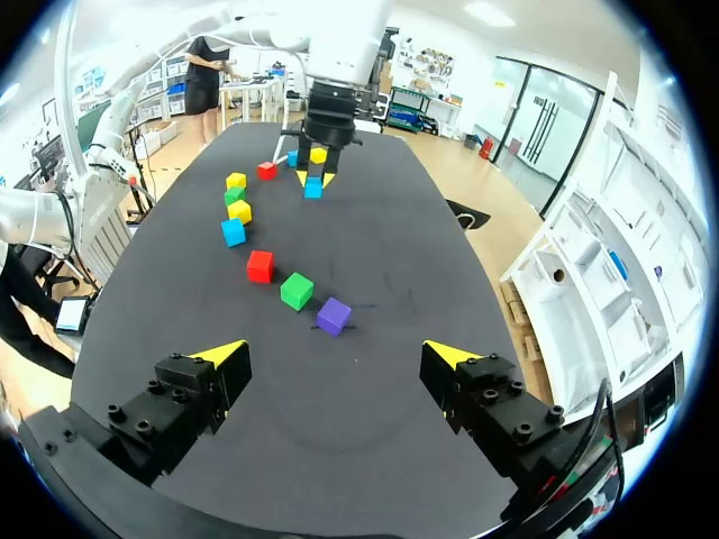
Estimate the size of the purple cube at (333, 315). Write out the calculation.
Real size ≈ 3.9 cm
Edge pixels: (325, 330), (342, 302)
Size in pixels = √((342 - 325)² + (330 - 302)²) = 33 px
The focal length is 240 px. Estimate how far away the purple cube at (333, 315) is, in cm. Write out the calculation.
Distance = focal length × real size / size in pixels = 240 × 3.9 / 33 = 28.4 cm
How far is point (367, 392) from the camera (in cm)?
23.6
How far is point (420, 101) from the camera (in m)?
3.316
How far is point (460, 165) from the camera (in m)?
2.862
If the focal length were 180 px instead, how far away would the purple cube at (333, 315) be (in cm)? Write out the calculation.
Distance = focal length × real size / size in pixels = 180 × 3.9 / 33 = 21.3 cm
